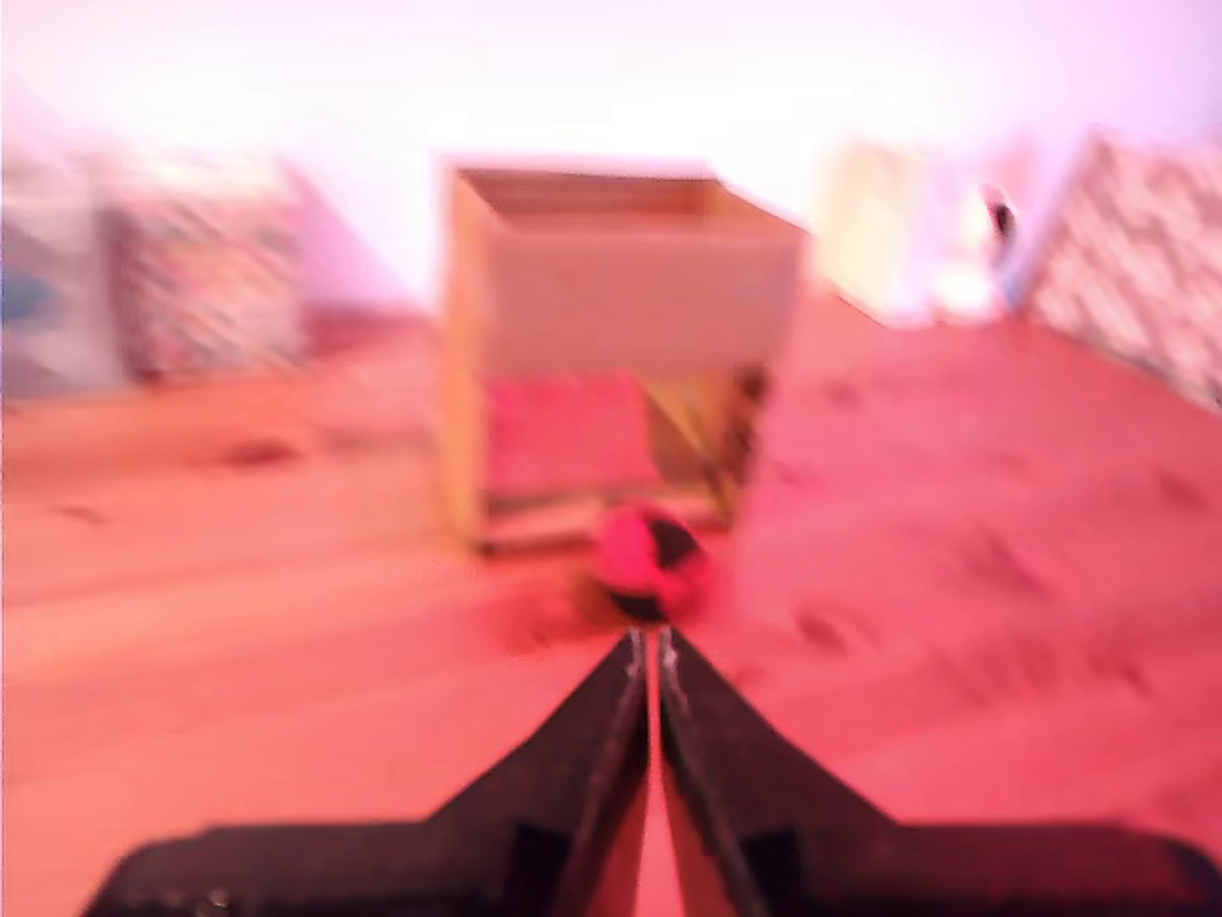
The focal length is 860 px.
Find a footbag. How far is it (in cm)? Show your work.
Position in the image: (650, 556)
Opposite edges: (608, 592), (692, 533)
Size in pixels = √((692 - 608)² + (592 - 533)²) = 103 px
Real size ≈ 5.0 cm
Distance = focal length · real size / size in pixels = 860 · 5.0 / 103 = 41.7 cm
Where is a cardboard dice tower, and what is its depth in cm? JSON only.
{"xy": [621, 287], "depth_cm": 38.9}
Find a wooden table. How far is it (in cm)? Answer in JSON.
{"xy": [993, 631], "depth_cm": 44.2}
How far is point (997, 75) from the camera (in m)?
0.85
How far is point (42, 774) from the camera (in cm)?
31.4
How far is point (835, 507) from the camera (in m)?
0.53
